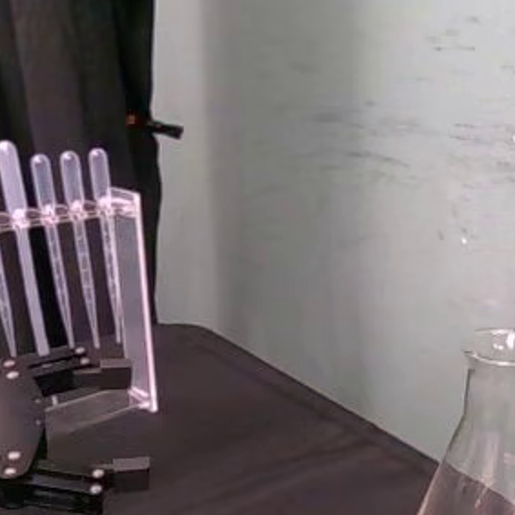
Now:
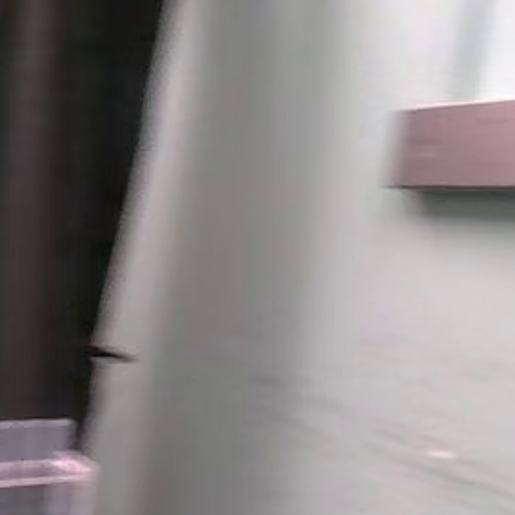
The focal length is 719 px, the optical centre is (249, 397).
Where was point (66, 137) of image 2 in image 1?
out of view
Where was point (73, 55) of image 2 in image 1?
out of view
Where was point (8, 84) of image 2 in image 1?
out of view
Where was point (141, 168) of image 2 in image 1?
out of view
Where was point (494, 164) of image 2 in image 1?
out of view
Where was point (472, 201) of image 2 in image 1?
out of view
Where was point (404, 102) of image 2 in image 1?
out of view
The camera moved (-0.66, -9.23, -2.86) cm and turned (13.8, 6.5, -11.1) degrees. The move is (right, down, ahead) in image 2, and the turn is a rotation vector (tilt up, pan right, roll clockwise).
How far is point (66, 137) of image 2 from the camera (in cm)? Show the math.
Same point in image 1: out of view, so can't triangulate
Depth: about 98.8 cm
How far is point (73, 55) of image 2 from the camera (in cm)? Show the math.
Same point in image 1: out of view, so can't triangulate
Depth: about 97.6 cm
